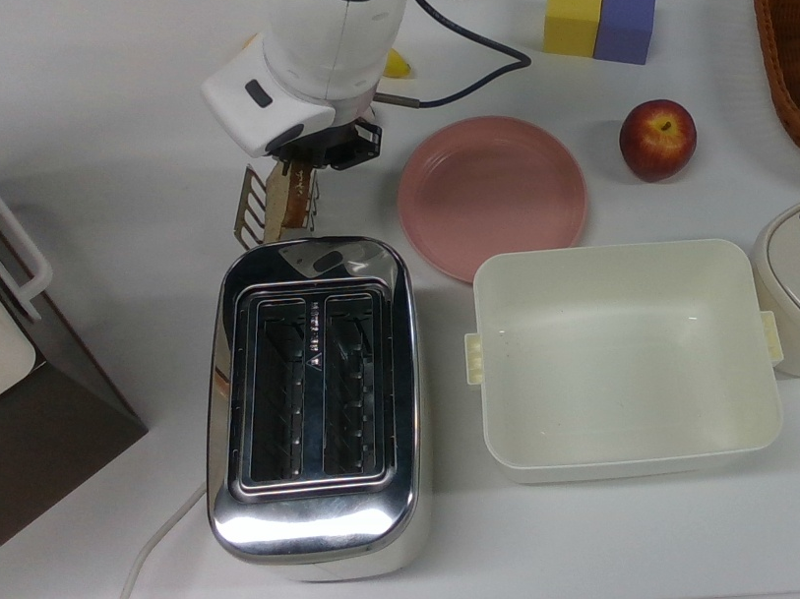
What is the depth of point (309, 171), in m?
0.825
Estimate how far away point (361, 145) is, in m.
0.781
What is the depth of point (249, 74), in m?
0.628
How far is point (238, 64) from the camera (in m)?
0.629
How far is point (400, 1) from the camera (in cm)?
55.1
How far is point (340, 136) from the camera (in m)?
0.715
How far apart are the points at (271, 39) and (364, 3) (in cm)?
11.3
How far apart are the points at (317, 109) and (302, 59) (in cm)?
5.8
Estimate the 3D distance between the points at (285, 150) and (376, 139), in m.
0.079
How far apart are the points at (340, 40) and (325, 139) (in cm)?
16.4
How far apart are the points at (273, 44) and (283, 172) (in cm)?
24.0
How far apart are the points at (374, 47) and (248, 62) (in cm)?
11.5
